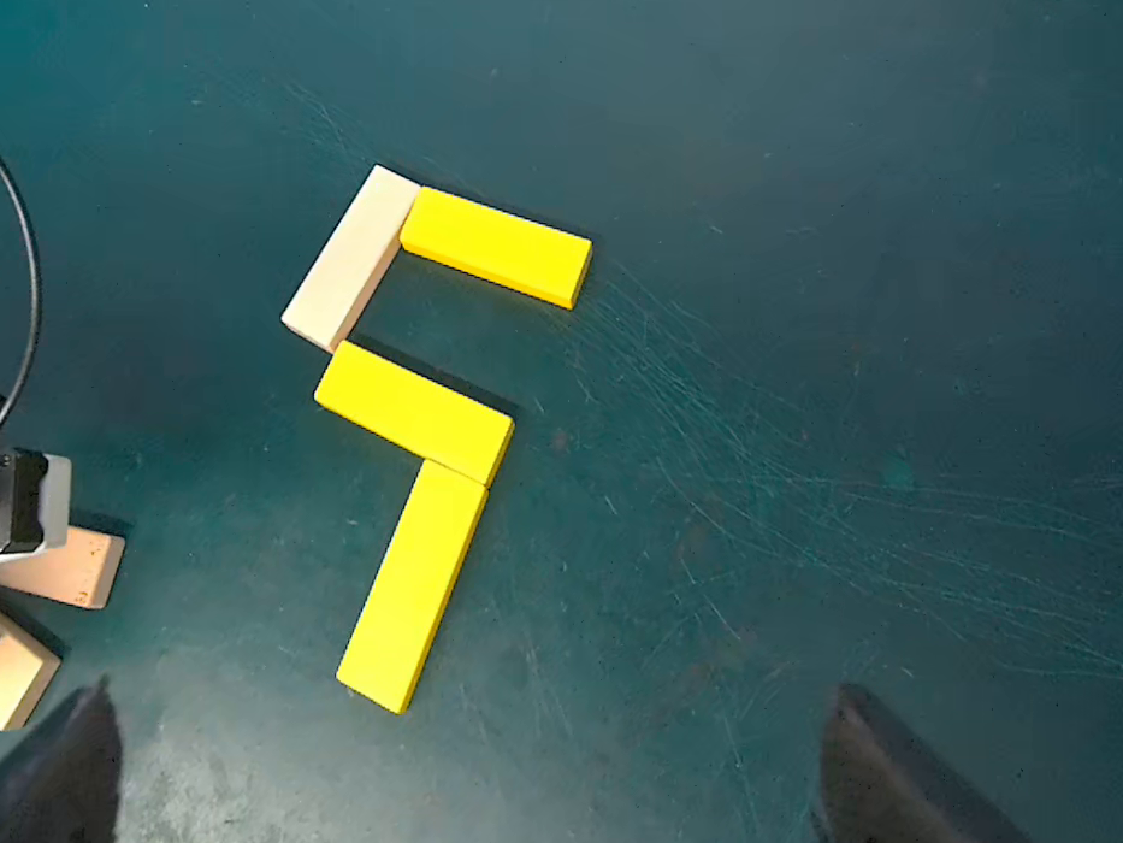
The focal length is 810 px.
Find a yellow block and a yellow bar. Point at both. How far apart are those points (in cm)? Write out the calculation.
Yellow block: at (408, 595), depth ≈ 34.7 cm
Yellow bar: at (441, 425), depth ≈ 36.9 cm
Gap in the image plane ≈ 6.6 cm
Depth gap = 36.9 − 34.7 = 2.2 cm
Total distance = √(gap in the image plane² + depth gap²) = √(6.6² + 2.2²) = 7.0 cm
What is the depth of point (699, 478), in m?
0.35
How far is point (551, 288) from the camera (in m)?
0.39
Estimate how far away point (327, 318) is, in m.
0.40
